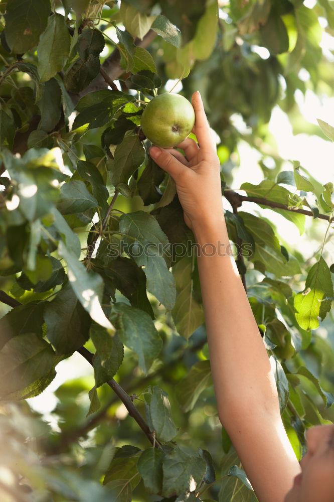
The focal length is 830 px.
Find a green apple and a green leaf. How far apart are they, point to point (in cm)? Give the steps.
Green apple: pixel (167, 119), depth: about 98.4 cm
Green leaf: pixel (149, 254), depth: about 96.4 cm
Offset across the image: about 16.0 cm
Depth offset = 98.4 - 96.4 = 2.0 cm
Distance = sqrt(offset across the image^2 + depth offset^2) = sqrt(16.0^2 + 2.0^2) = 16.1 cm
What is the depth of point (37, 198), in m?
0.727
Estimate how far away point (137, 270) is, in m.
0.984
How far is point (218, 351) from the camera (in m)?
1.058
